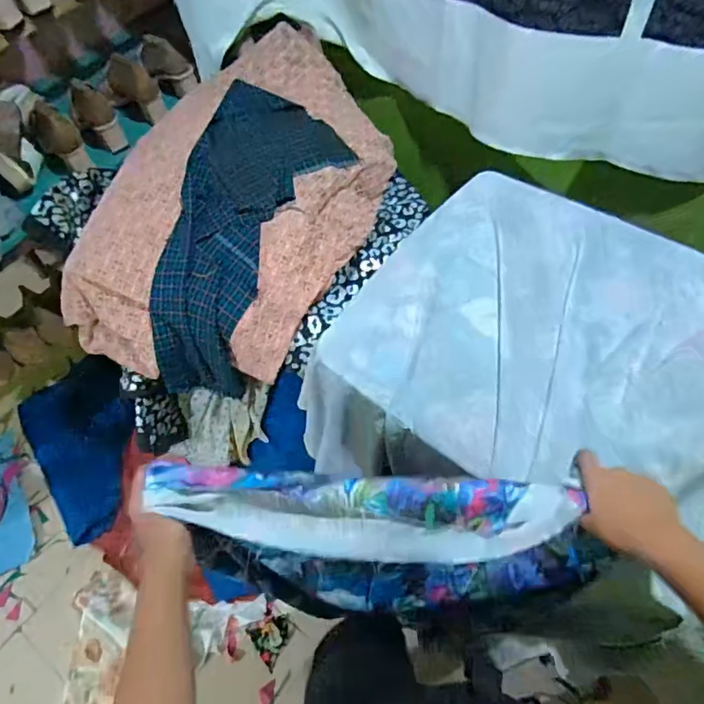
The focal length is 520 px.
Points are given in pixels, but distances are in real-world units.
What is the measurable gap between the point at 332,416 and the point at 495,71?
79.5 cm

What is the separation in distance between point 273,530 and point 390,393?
9.36 inches

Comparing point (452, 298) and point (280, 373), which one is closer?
point (452, 298)

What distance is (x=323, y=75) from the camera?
1130mm

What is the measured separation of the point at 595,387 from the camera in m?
0.649

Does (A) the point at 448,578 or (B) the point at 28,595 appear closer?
(A) the point at 448,578

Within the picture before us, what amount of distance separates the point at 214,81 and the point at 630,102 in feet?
2.866

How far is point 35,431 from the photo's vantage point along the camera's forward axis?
1.498 meters

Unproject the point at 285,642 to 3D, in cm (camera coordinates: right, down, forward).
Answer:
(-15.0, 65.7, 116.8)

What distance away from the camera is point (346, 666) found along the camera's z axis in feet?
2.444

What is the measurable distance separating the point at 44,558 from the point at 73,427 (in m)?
0.369

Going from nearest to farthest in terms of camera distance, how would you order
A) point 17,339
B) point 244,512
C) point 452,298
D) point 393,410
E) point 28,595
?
point 244,512 < point 393,410 < point 452,298 < point 28,595 < point 17,339

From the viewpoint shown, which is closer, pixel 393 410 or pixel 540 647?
pixel 393 410

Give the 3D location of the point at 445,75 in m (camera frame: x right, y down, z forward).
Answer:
(0.204, -0.602, 1.123)

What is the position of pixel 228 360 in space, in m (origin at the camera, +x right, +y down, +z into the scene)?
(-0.223, 0.015, 0.930)

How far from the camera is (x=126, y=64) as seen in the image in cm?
117.0

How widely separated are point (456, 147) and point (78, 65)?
104.8 centimetres

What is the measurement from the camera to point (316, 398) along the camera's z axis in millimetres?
809

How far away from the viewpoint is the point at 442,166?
4.548ft

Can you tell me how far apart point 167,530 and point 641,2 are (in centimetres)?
98.6

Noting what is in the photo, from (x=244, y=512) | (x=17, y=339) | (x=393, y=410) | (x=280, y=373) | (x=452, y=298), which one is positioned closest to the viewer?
(x=244, y=512)

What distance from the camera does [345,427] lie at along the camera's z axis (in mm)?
779

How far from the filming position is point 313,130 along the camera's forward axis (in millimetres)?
1009
